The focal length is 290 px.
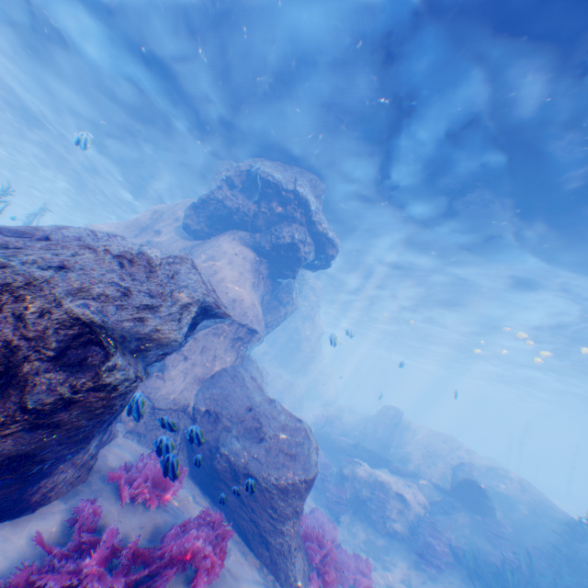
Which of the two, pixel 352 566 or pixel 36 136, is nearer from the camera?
pixel 352 566

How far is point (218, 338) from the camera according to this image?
31.8 ft

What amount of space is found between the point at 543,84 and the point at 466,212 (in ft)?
19.0

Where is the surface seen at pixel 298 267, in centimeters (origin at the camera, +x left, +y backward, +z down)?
(-18, -1294, -115)

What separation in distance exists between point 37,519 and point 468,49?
12.4 metres

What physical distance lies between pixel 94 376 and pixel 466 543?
1562cm

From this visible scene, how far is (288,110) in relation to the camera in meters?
10.8

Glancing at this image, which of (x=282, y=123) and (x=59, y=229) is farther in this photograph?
(x=282, y=123)

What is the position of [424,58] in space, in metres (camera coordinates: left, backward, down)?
(-3.47, -7.78, -6.24)

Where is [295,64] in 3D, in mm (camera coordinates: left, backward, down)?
(-43, -9125, -7115)

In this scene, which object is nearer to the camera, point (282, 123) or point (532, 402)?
point (282, 123)

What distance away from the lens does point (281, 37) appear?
27.9ft

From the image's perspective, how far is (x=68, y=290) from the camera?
10.5ft

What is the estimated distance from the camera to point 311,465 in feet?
23.1

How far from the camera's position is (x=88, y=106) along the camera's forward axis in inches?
577

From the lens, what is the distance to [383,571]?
11.0m

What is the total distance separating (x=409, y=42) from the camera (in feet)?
24.8

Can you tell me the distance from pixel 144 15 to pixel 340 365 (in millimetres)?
62714

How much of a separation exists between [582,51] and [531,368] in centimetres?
3633

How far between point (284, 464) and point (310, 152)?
11516 millimetres

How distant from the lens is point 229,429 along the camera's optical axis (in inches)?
293

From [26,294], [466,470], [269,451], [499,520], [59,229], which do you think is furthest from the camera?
[466,470]

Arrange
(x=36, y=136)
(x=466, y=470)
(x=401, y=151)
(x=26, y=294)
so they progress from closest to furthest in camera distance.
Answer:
(x=26, y=294) < (x=401, y=151) < (x=466, y=470) < (x=36, y=136)
